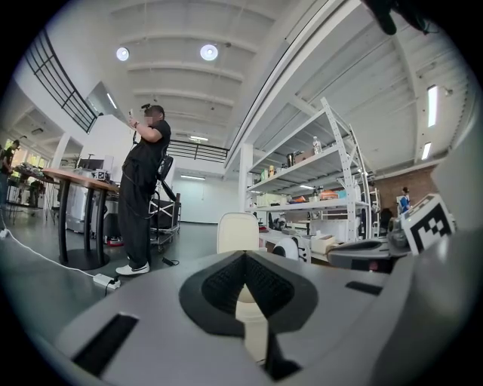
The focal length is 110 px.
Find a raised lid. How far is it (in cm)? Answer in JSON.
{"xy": [238, 232], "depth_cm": 46.8}
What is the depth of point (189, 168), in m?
3.934
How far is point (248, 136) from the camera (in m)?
2.237
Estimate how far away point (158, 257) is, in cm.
106.0
